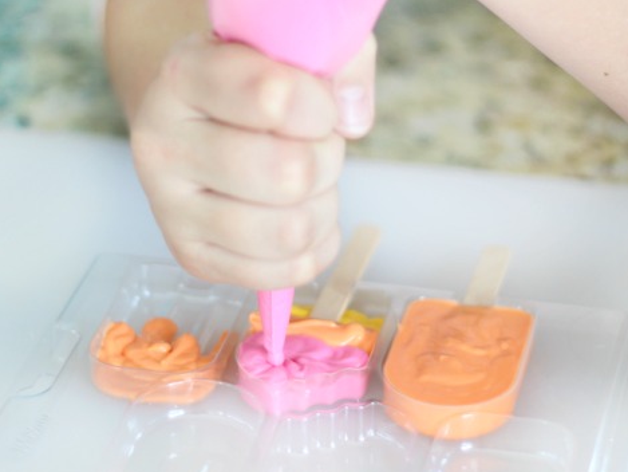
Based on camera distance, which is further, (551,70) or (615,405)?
(551,70)

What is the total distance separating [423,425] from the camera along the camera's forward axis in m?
0.55

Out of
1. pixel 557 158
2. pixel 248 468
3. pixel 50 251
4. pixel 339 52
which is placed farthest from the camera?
pixel 557 158

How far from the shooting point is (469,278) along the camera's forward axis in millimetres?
668

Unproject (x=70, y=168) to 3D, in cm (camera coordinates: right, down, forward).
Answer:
(-15, -4, 76)

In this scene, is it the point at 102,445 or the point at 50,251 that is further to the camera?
the point at 50,251

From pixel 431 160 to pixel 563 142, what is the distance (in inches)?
3.7

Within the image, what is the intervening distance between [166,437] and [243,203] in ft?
0.36

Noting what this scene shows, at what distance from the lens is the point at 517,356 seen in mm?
576

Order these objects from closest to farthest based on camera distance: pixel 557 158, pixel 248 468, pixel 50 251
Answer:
1. pixel 248 468
2. pixel 50 251
3. pixel 557 158

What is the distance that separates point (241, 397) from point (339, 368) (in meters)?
0.05

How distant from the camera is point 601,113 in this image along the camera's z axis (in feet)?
3.07

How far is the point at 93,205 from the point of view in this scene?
2.41 feet

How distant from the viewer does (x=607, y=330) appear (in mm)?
611

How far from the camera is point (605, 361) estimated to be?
592 millimetres

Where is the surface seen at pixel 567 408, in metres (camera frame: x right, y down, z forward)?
(0.11, 0.08, 0.56)

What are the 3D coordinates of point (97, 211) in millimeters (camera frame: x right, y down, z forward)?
(-124, -14, 730)

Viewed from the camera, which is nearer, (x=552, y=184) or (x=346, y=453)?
(x=346, y=453)

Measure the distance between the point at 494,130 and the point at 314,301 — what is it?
34 centimetres

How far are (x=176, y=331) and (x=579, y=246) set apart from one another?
8.9 inches

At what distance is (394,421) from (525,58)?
1.83ft

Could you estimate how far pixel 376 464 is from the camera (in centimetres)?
53

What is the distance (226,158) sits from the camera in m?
0.50
